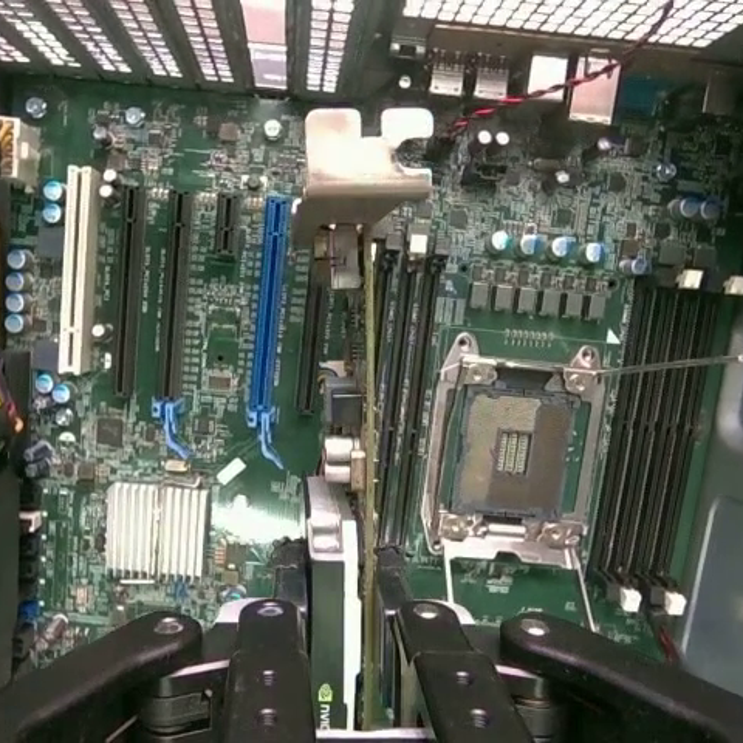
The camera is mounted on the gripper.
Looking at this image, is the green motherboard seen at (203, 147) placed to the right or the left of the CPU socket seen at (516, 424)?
Left

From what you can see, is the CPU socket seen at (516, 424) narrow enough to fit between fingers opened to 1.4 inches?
Nope

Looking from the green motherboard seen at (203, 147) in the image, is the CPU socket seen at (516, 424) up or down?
Down

